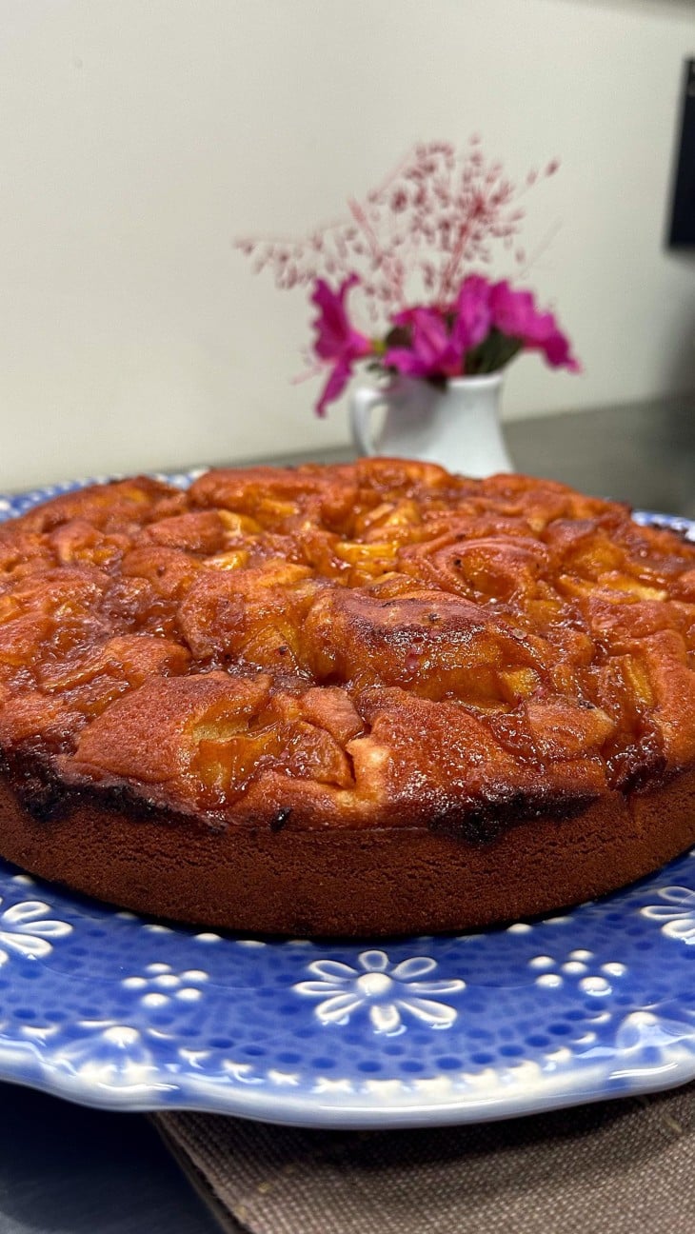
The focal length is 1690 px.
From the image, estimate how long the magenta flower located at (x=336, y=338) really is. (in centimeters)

Around 6.5 cm, longest side.

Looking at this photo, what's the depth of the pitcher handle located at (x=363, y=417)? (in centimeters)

About 83.7 cm from the camera.

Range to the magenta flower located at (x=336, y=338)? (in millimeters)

It's 830 mm away.

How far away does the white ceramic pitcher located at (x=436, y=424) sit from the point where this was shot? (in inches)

The white ceramic pitcher located at (x=436, y=424) sits about 32.4 in away.

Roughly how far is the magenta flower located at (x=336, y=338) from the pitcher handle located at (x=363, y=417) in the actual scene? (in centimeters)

That's roughly 4.1 cm.

